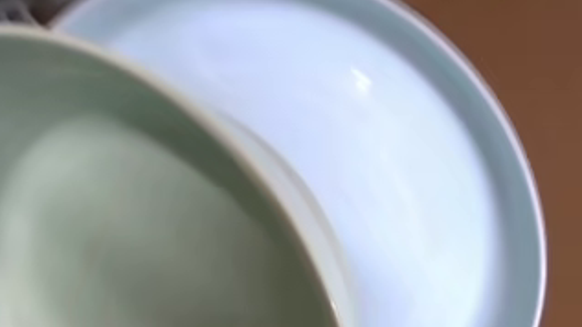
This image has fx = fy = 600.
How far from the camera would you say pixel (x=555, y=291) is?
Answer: About 0.458 m
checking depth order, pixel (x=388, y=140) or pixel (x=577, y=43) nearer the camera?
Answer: Pixel (x=388, y=140)
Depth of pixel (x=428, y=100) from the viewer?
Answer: About 0.203 m
